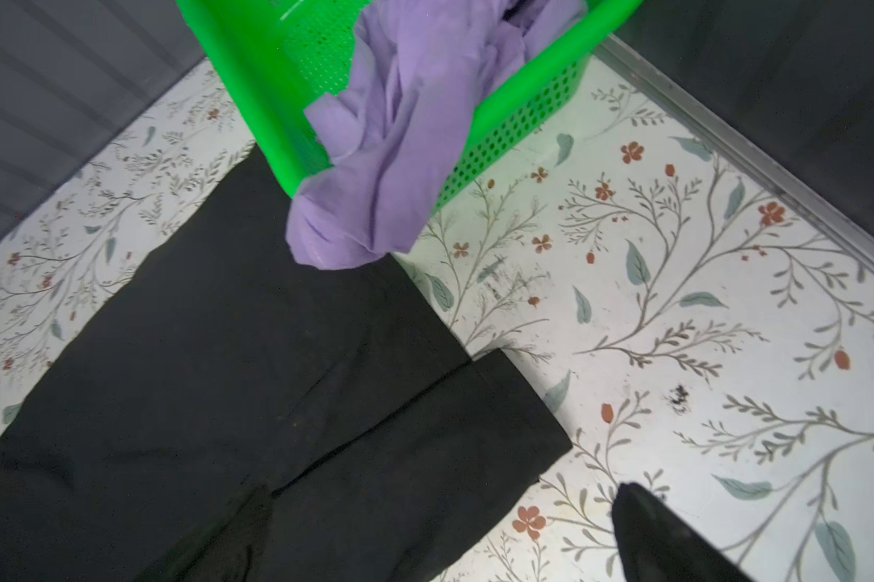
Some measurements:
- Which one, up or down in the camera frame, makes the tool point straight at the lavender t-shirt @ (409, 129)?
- up
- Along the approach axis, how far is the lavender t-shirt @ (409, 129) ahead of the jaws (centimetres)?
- 15.2cm
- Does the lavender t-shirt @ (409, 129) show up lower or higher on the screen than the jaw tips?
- higher
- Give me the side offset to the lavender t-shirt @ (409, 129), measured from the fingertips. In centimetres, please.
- left by 1.7cm
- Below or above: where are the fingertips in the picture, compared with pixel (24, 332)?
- below
